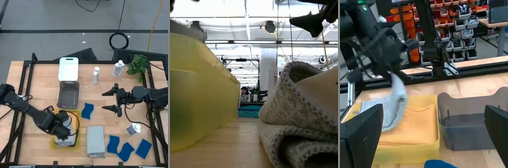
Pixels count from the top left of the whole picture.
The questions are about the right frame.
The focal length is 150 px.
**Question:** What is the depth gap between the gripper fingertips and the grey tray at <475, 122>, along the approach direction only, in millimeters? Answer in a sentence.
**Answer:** To be level with the grey tray at <475, 122>, the gripper must still advance 257 mm.

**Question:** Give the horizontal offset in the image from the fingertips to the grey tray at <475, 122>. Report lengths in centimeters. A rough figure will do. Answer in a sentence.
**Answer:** The left/right gap between the gripper fingers and the grey tray at <475, 122> measures 14 cm right.

